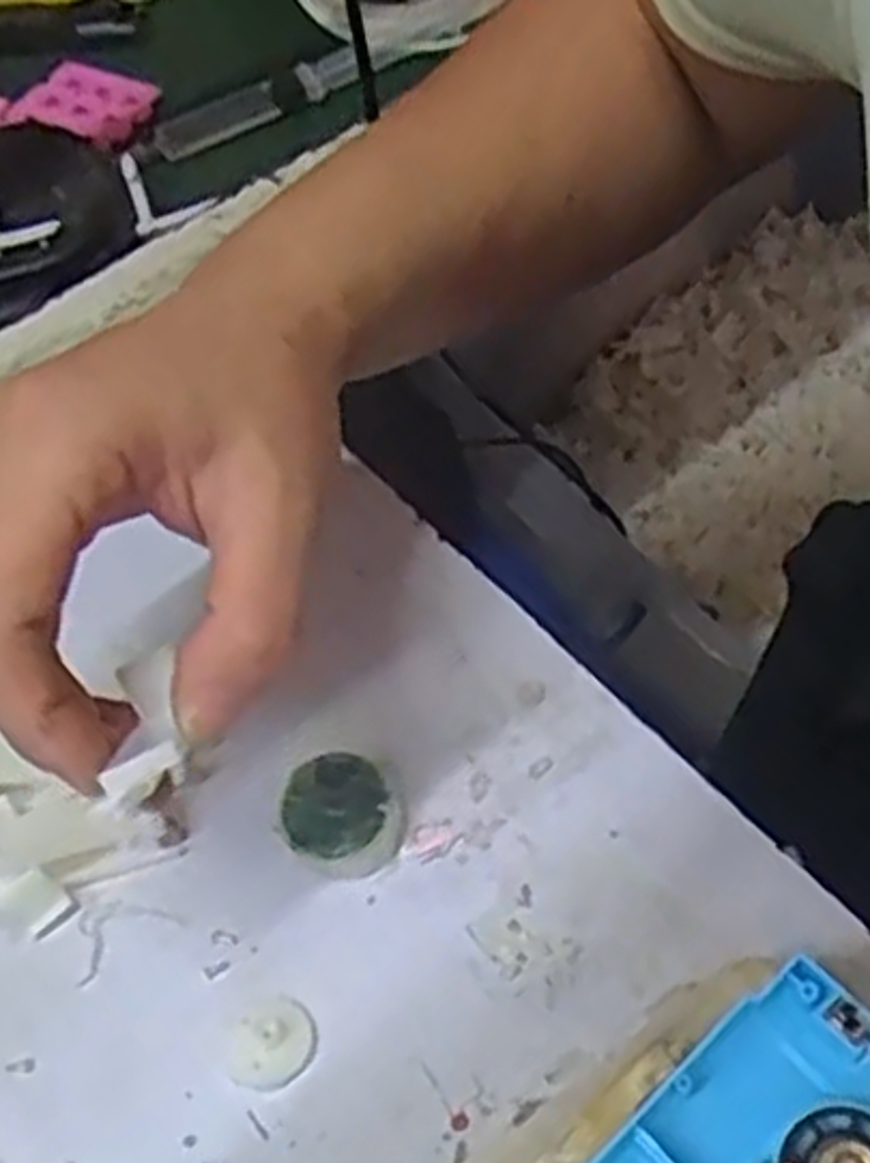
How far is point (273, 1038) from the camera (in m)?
0.348
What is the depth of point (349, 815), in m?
0.373
